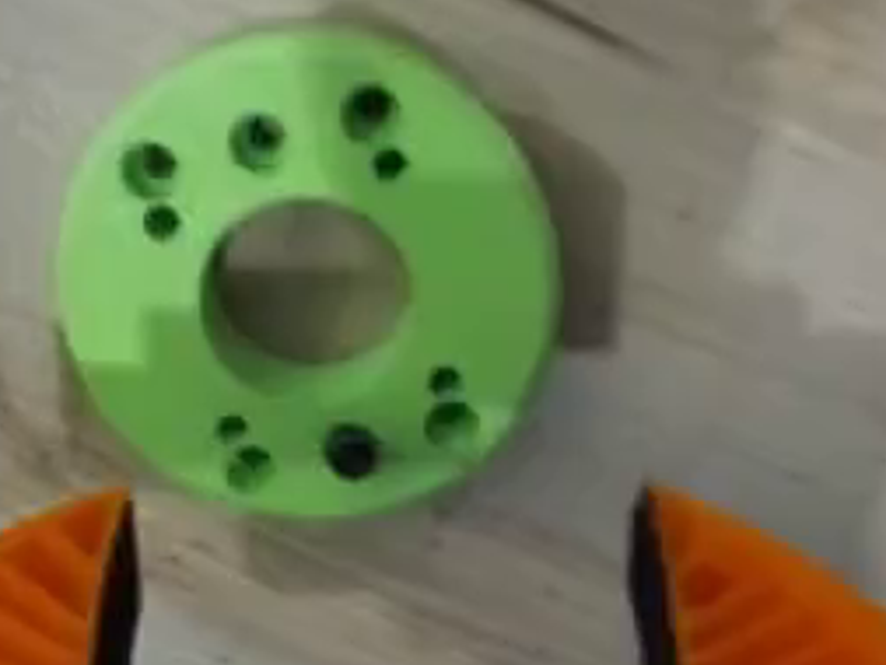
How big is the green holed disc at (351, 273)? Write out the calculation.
Physical size ≈ 8.6 cm
Endpoints: (57, 273), (555, 273)
Apparent size = 555 − 57 = 498 px
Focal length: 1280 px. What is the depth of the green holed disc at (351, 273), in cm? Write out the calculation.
Depth = focal length × physical size / apparent size = 1280 × 8.6 / 498 = 22.1 cm
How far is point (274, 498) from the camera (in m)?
0.241
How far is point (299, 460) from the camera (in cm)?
23.8
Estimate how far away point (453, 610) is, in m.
0.275
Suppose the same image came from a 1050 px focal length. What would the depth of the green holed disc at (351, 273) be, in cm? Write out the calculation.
Depth = focal length × physical size / apparent size = 1050 × 8.6 / 498 = 18.1 cm
